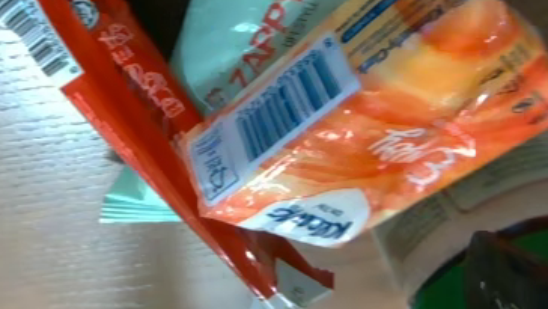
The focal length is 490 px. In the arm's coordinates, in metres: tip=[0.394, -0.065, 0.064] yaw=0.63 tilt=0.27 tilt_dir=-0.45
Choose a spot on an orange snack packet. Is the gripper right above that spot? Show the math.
Orange snack packet: pixel (416, 88)
Spot straight below the gripper: (191, 177)
Offset right in the image ~ 0.041 m
Offset up in the image ~ 0.033 m
Image right, in the arm's axes = (cos(yaw), sin(yaw)) = (cos(0.63), sin(0.63)) = (0.808, 0.589)
Image up, in the arm's axes = (-sin(yaw), cos(yaw)) = (-0.589, 0.808)
Move = offset right * image right + offset up * image up = 0.041 * (0.808, 0.589) + 0.033 * (-0.589, 0.808) = (0.014, 0.051) m
Target = tip + move = (0.394, -0.065) + (0.014, 0.051) = (0.408, -0.014) m
Distance to move = sqrt(0.014**2 + 0.051**2) = 0.053 m
Lined up (within 0.02 m)? 0.053 >= 0.02, so no
